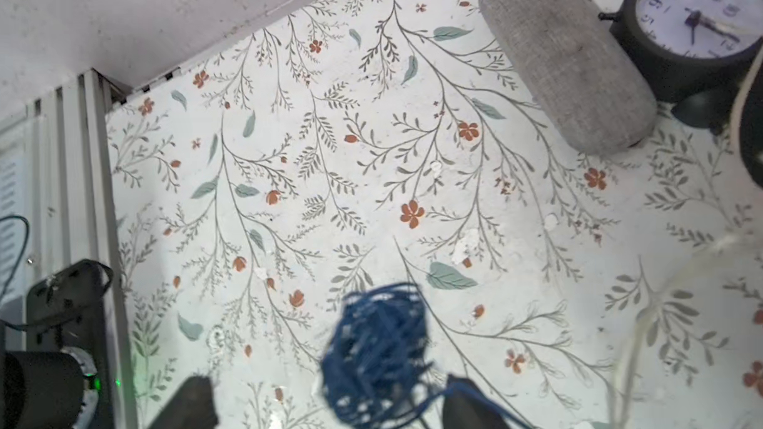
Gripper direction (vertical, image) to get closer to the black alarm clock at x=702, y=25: up.
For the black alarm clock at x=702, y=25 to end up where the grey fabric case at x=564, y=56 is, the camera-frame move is 3 inches to the left, 1 inch down and 1 inch forward.
